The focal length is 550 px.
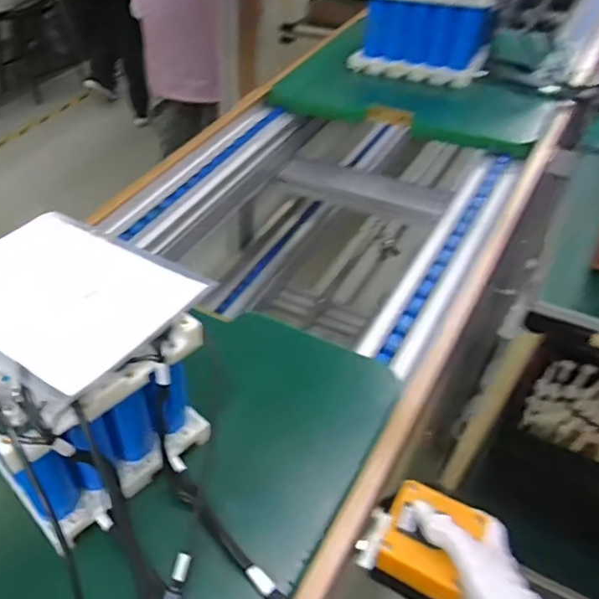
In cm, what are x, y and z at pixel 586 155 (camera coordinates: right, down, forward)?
(42.8, -21.8, 98.5)

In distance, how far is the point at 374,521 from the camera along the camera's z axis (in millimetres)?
547

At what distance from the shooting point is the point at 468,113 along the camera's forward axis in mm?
1076

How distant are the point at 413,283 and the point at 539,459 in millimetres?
528

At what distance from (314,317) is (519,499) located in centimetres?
54.5

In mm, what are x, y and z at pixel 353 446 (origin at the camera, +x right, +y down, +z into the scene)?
(47, 144, 549)

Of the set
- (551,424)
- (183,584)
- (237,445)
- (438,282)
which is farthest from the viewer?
(551,424)

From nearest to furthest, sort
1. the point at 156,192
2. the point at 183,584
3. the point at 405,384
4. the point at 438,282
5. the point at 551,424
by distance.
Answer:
the point at 183,584, the point at 405,384, the point at 438,282, the point at 156,192, the point at 551,424

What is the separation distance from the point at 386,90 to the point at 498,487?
2.641 feet

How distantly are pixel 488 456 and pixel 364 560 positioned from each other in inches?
27.60

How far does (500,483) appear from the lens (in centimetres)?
117.2

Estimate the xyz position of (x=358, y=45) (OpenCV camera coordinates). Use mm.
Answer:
(98, -486, 1144)

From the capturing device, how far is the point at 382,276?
61.91 inches

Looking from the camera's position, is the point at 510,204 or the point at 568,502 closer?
the point at 510,204

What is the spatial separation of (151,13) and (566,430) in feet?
5.341

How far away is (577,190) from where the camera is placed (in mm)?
935

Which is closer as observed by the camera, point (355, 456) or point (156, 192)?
point (355, 456)

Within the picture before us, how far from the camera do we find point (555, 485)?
110.9cm

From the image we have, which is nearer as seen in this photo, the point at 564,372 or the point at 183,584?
the point at 183,584

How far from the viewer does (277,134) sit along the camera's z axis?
3.630 feet

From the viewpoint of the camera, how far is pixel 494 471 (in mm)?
1163

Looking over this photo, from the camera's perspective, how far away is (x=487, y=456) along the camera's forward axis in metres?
1.160

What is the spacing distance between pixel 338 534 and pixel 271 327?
24.8 cm
